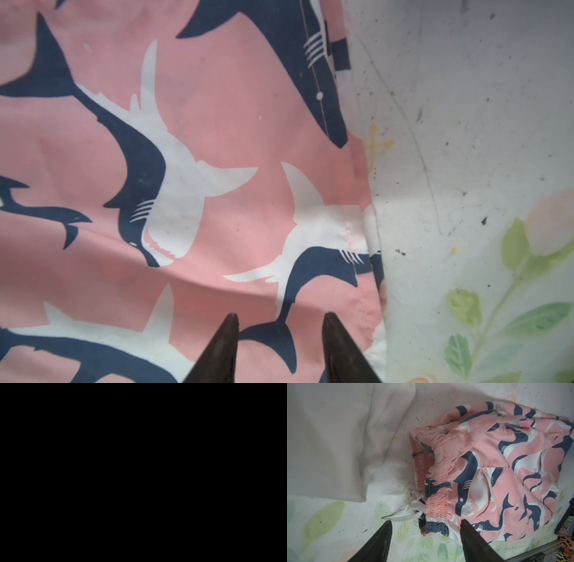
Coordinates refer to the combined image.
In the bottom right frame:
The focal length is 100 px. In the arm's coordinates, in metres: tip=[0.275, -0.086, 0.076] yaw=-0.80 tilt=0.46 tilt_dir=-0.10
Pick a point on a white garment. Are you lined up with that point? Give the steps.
White garment: pixel (333, 437)
Where the gripper would land: (418, 512)
Error right in the image ≈ -0.074 m
Error up in the image ≈ 0.077 m
Image right, in the arm's axes = (cos(yaw), sin(yaw)) = (cos(-0.80), sin(-0.80)) = (0.697, -0.717)
Image up, in the arm's axes = (-sin(yaw), cos(yaw)) = (0.717, 0.697)
Move = error right × image right + error up × image up = -0.074 × (0.697, -0.717) + 0.077 × (0.717, 0.697) = (0.004, 0.107) m
Goal = tip + move = (0.275, -0.086) + (0.004, 0.107) = (0.279, 0.021) m
Length of the move = √(0.004² + 0.107²) = 0.107 m
Lined up (within 0.02 m)? 0.107 ≥ 0.02, so no
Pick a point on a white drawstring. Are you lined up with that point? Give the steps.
White drawstring: pixel (407, 517)
Where the gripper would land: (418, 512)
Error right in the image ≈ -0.007 m
Error up in the image ≈ -0.031 m
Image right, in the arm's axes = (cos(yaw), sin(yaw)) = (cos(-0.80), sin(-0.80)) = (0.697, -0.717)
Image up, in the arm's axes = (-sin(yaw), cos(yaw)) = (0.717, 0.697)
Move = error right × image right + error up × image up = -0.007 × (0.697, -0.717) + (-0.031) × (0.717, 0.697) = (-0.027, -0.017) m
Goal = tip + move = (0.275, -0.086) + (-0.027, -0.017) = (0.248, -0.103) m
Length of the move = √((-0.027)² + (-0.017)²) = 0.032 m
Lined up (within 0.02 m)? 0.032 ≥ 0.02, so no
